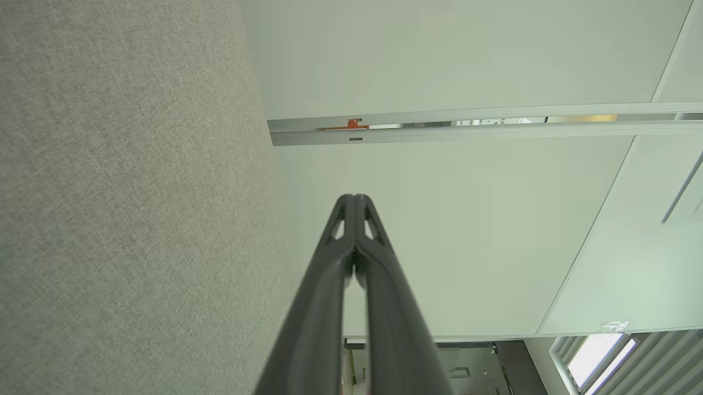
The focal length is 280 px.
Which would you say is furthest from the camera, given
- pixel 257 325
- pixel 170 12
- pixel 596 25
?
pixel 596 25

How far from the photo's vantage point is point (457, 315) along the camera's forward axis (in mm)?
1170

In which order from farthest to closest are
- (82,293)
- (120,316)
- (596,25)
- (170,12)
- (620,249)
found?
1. (620,249)
2. (596,25)
3. (170,12)
4. (120,316)
5. (82,293)

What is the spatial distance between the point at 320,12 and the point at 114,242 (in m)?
0.616

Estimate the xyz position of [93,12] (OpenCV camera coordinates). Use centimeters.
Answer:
(-14.3, -10.2, 14.1)

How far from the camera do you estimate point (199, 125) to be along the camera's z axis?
9.24 inches

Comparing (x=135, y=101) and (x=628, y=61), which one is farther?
(x=628, y=61)

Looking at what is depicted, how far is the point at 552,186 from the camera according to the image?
31.51 inches

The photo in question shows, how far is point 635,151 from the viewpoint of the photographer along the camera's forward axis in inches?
28.58

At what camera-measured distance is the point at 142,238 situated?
177 mm

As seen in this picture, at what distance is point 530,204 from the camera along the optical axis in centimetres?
84.1

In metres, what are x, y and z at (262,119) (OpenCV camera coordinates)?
(-0.123, -0.109, 0.385)

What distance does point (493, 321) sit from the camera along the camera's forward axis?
1.178m

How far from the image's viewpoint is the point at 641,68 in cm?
61.0

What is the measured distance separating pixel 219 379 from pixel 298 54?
2.078 ft

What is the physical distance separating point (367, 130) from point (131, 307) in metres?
0.646

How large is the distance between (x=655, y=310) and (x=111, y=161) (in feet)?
5.653

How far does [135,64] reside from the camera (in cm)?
17.0

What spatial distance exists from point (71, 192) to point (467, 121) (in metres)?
0.752

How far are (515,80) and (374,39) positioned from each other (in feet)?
1.131

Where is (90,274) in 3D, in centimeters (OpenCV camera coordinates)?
(-14.0, 4.2, 14.3)

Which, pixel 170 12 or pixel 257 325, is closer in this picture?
pixel 170 12

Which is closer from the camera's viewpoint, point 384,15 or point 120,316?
point 120,316
